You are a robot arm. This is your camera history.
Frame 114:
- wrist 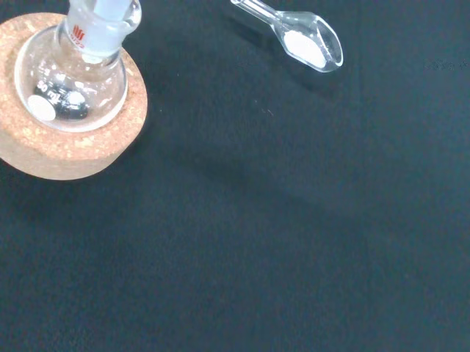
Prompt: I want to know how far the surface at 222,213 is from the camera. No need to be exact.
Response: 277 millimetres

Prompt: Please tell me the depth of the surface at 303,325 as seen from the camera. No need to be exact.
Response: 284 millimetres

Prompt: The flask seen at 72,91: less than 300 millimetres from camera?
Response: Yes

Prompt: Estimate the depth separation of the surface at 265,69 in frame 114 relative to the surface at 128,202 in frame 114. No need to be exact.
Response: 94 millimetres

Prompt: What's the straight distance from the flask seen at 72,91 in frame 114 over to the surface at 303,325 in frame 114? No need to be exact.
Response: 194 millimetres

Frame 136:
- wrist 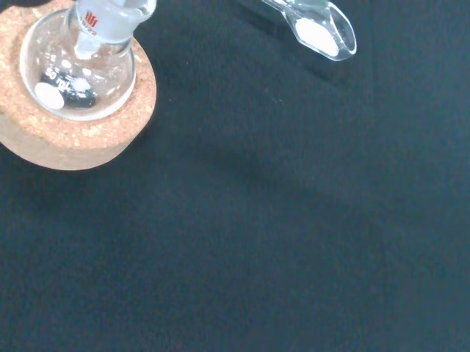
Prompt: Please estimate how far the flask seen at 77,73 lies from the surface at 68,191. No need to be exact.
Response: 61 millimetres

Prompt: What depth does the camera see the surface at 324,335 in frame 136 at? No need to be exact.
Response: 277 millimetres

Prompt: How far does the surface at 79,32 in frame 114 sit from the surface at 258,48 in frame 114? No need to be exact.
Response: 190 millimetres

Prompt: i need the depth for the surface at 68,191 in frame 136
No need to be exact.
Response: 221 millimetres

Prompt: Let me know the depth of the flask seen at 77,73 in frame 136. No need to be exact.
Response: 193 millimetres

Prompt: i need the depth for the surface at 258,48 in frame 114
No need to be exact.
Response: 343 millimetres

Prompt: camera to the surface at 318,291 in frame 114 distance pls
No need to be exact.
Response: 299 millimetres

